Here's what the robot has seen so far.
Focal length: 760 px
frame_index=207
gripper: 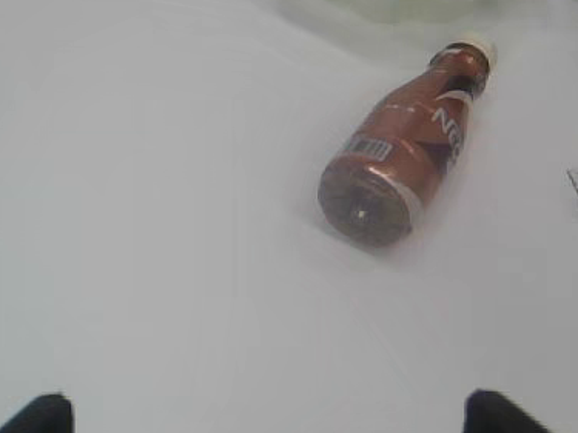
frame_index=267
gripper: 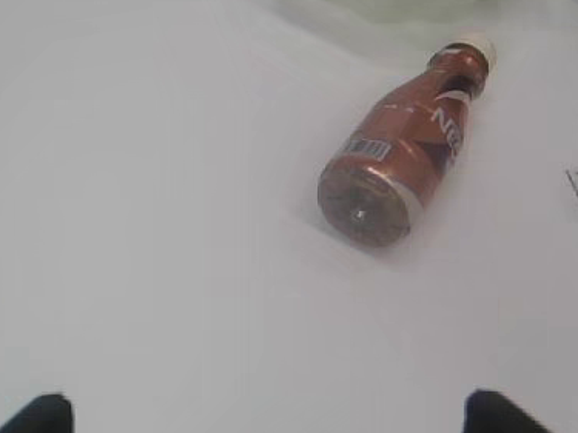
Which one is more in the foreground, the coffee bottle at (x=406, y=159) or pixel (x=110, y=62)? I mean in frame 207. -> the coffee bottle at (x=406, y=159)
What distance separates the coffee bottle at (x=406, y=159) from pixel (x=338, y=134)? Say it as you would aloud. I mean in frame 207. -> nine centimetres
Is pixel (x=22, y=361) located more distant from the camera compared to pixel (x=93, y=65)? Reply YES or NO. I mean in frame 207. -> NO
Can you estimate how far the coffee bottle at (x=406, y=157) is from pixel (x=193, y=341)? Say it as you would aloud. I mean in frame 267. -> fourteen centimetres
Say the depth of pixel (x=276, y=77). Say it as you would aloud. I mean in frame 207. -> fifty-one centimetres
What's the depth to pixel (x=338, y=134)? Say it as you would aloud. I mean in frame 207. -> forty-eight centimetres
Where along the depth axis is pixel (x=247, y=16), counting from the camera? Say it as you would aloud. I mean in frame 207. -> fifty-five centimetres
